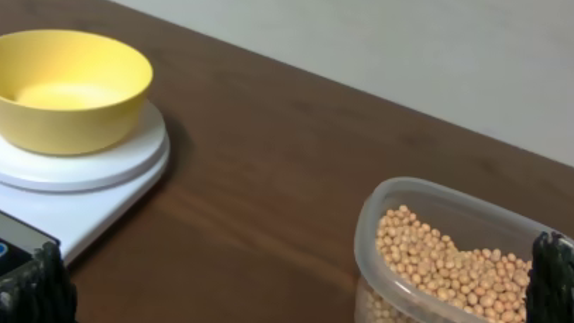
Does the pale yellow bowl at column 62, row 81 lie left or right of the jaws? Left
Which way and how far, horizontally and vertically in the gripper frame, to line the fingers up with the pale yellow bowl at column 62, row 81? 0.181 meters left, 0.043 meters down
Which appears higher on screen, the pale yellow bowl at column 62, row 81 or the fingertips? The pale yellow bowl at column 62, row 81
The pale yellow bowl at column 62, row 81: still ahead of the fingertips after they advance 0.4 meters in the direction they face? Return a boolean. False
